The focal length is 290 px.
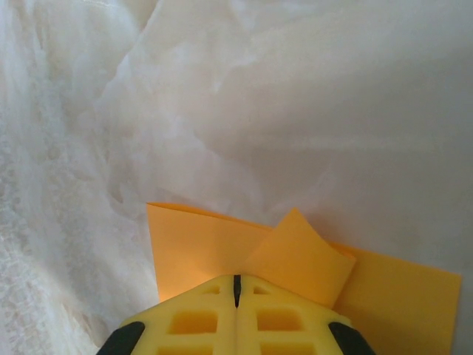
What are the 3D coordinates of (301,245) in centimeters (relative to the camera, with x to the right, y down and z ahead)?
(1.7, 1.7, 7.5)

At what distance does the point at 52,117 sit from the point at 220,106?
0.13 m

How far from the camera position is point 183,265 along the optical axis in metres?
0.11

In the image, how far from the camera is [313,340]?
5.8 centimetres

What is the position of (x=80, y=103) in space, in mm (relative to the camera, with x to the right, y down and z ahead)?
(-77, -38, 143)

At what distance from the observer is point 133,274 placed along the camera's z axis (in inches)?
5.60

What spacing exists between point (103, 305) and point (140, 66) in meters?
0.14

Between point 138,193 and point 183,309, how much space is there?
0.07m

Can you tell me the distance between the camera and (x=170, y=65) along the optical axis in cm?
9.8

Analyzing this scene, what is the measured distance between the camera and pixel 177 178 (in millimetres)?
107

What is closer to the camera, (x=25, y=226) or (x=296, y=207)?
(x=296, y=207)

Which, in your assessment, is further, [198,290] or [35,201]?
[35,201]

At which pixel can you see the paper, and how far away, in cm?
(200, 248), 10.1 cm

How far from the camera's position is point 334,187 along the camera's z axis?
0.07 meters

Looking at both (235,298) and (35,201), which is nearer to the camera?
(235,298)

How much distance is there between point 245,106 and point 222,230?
3.9cm

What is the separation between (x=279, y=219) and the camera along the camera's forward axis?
0.268 feet

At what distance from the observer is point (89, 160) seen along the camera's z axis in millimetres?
149
